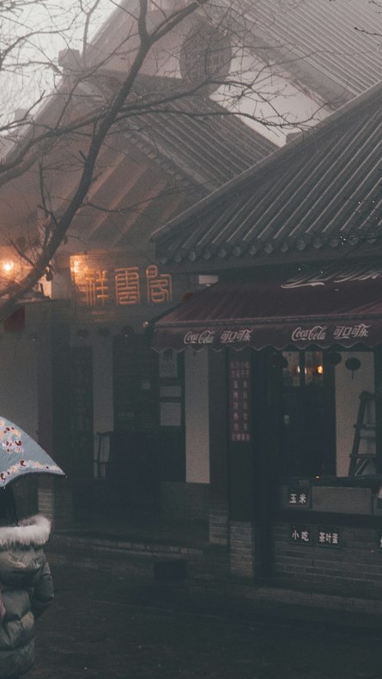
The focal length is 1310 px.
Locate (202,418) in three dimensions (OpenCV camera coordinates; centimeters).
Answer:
(15, 109, 1834)

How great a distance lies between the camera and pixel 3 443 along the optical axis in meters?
5.56

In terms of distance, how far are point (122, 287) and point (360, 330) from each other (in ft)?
19.8

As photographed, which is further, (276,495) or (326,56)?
(326,56)

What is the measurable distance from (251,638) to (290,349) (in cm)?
258

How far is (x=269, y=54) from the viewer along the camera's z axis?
1806 cm

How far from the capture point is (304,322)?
11895 millimetres

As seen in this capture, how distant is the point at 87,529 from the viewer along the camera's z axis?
16.9 m

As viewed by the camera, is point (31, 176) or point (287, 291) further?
point (31, 176)

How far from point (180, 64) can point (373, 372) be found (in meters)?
6.06

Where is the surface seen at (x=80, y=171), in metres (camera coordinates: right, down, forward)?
(-1.54, -2.33, 18.06)

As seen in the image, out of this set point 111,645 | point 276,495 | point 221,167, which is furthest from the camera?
point 221,167

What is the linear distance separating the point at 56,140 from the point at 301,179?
259cm

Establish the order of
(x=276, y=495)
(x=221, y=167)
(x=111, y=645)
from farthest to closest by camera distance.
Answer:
(x=221, y=167)
(x=276, y=495)
(x=111, y=645)

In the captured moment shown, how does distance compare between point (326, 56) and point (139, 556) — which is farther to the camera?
point (326, 56)

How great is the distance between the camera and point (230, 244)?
1299cm

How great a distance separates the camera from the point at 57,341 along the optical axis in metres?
17.2

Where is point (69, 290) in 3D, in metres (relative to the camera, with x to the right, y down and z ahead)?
(-1.64, -0.65, 17.53)

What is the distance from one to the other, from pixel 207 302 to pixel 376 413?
88.5 inches

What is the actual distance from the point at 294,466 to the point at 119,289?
4044mm

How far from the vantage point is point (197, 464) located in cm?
1828

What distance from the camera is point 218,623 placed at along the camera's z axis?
40.6ft

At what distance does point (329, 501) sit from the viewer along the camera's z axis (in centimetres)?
1324
